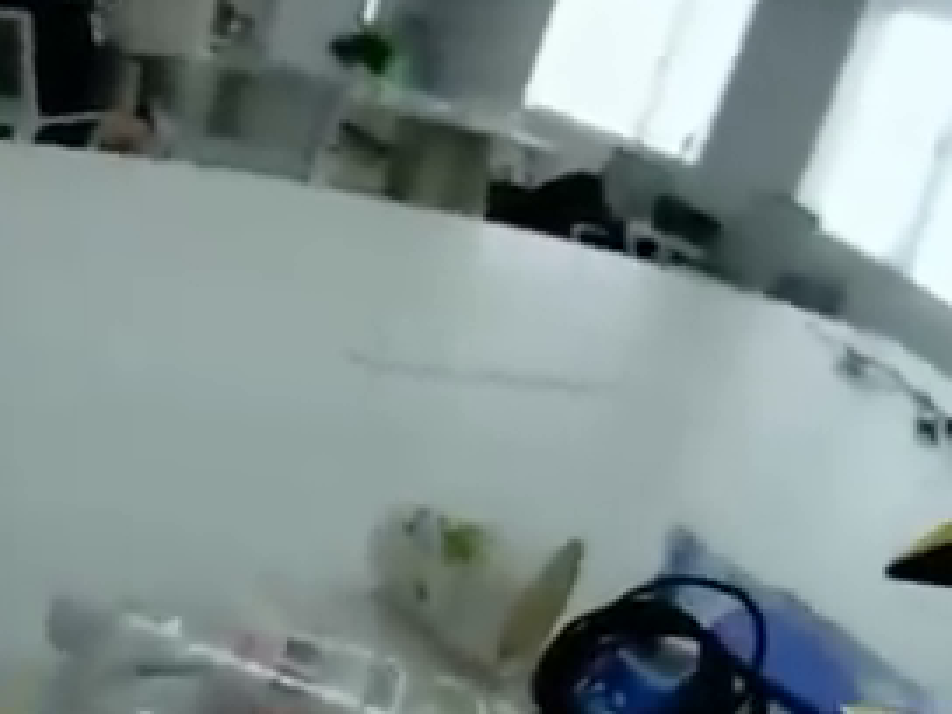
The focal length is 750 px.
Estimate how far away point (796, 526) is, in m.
0.571
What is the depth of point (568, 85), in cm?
410.5
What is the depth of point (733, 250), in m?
2.334
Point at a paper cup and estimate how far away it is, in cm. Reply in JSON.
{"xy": [456, 575], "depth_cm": 31.2}
